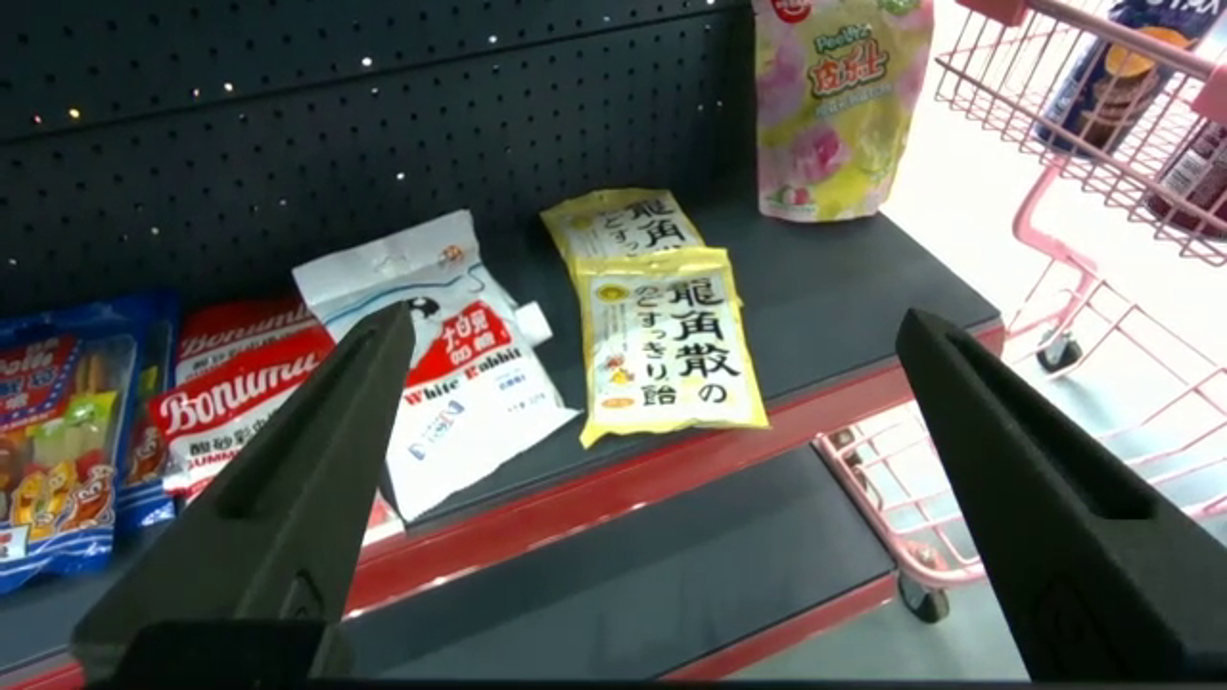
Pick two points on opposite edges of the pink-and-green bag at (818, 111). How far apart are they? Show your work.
Actual span ≈ 14.5 cm
Opposite edges: (758, 111), (911, 111)
Span in the image = 911 − 758 = 153 px
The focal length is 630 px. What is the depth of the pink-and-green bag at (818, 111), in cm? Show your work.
Depth = focal length × actual span ÷ span in the image = 630 × 14.5 ÷ 153 = 59.7 cm
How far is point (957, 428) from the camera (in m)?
0.106
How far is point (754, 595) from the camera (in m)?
0.766
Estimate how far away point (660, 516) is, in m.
0.826
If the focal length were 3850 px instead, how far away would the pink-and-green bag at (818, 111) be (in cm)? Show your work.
Depth = focal length × actual span ÷ span in the image = 3850 × 14.5 ÷ 153 = 364.9 cm
